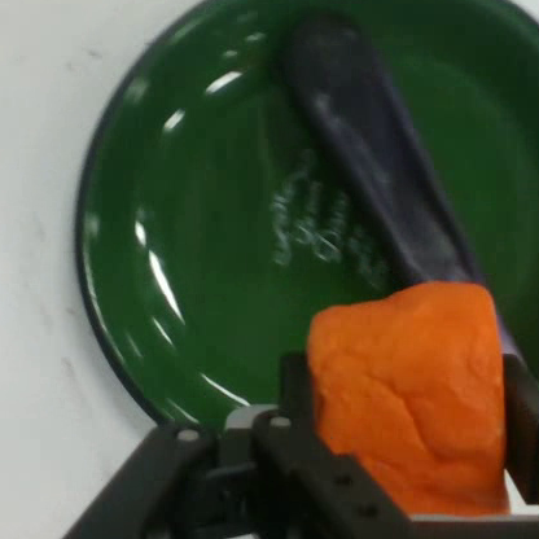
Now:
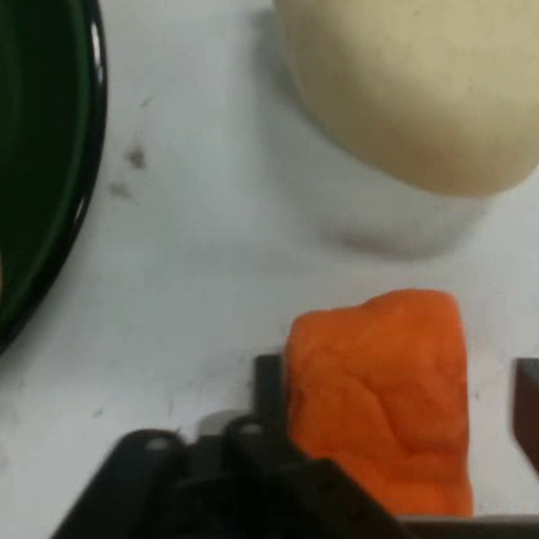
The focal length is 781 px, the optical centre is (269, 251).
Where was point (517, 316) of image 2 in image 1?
out of view
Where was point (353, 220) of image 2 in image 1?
out of view
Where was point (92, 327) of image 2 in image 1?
hidden
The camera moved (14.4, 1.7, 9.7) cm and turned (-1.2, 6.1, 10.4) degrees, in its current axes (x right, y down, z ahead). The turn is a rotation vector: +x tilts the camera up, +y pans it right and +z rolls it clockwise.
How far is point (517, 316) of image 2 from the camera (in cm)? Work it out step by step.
Same point in image 1: out of view, so can't triangulate
Depth: about 24.3 cm
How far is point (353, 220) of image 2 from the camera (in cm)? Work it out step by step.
Same point in image 1: out of view, so can't triangulate
Depth: about 24.7 cm
